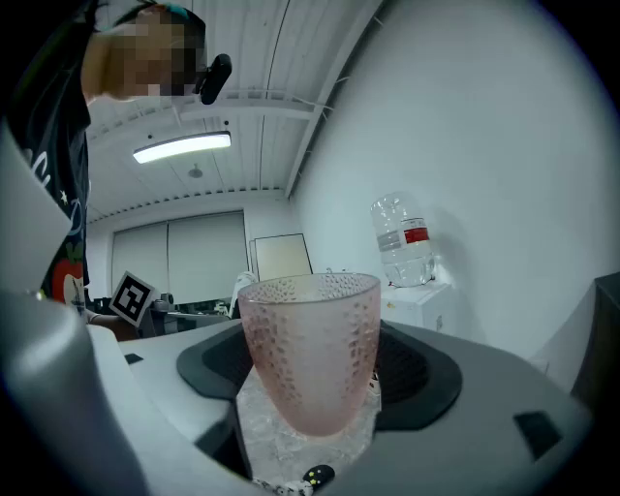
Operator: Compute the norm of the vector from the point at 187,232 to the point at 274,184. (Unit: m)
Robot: 2.14 m
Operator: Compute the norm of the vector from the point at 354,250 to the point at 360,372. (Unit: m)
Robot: 1.44 m
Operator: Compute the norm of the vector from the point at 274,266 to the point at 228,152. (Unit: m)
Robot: 2.04 m
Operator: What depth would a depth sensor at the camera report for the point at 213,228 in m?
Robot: 2.73 m
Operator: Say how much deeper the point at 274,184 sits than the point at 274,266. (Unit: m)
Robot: 0.55 m
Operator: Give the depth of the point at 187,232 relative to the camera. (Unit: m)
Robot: 2.54 m
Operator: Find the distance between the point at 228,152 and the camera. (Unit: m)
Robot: 1.89 m
